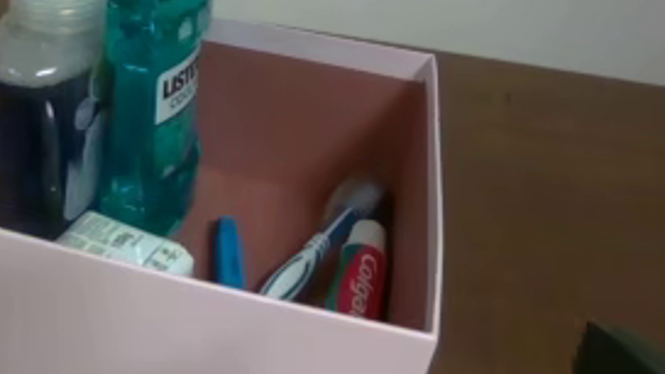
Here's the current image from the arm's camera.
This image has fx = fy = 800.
Depth of the container @ column 113, row 321 from the viewer (metres)? A rough figure will do.
Answer: 0.24
How far is it from the spot at pixel column 245, row 272 over to the spot at pixel column 600, row 275 (metres)? A rough figure will do.
Answer: 0.18
I want to know how far the spot at pixel column 279, row 59 is from the container @ column 113, row 321. I need it in metres. A rough figure will do.
Answer: 0.19
